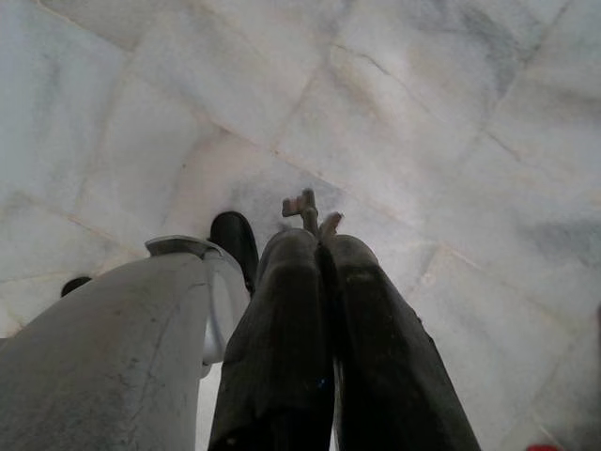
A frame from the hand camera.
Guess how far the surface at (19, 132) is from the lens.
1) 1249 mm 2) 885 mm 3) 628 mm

3)

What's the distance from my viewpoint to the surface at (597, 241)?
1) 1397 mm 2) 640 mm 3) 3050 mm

2)

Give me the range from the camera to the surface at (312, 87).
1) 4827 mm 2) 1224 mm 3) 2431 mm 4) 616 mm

4)

